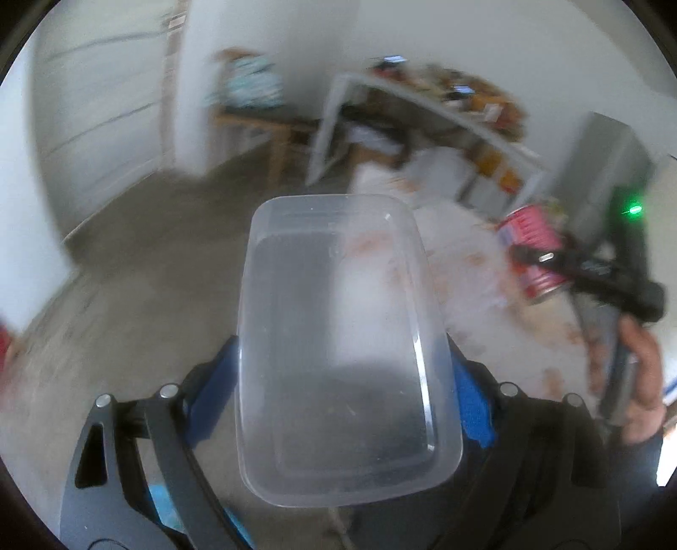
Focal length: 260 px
Q1. Can you tell how far the spot at <360, 115> is from the camera, in millimeters? Format: JSON
A1. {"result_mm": 1342}

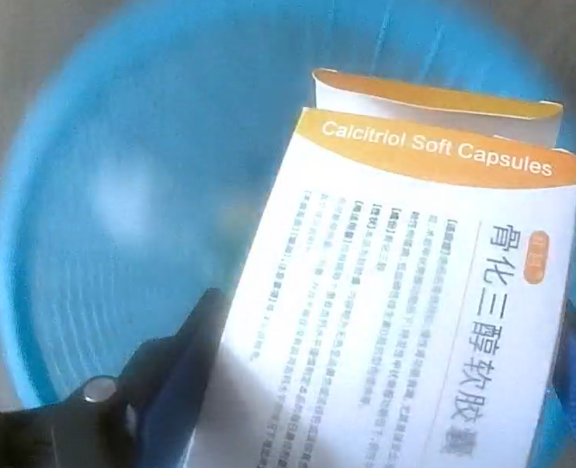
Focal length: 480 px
Q2. Can you tell how far the spot at <468, 362> is from the camera, in millimeters? Format: JSON
A2. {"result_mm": 88}

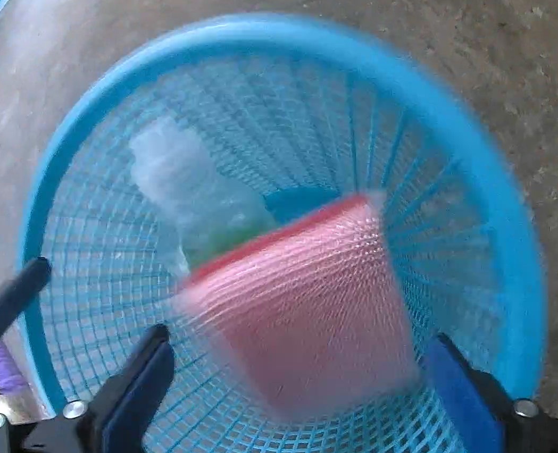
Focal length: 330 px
Q3. Can you tell how far the spot at <47, 87> is from the camera, in millimeters? Format: JSON
A3. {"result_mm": 412}

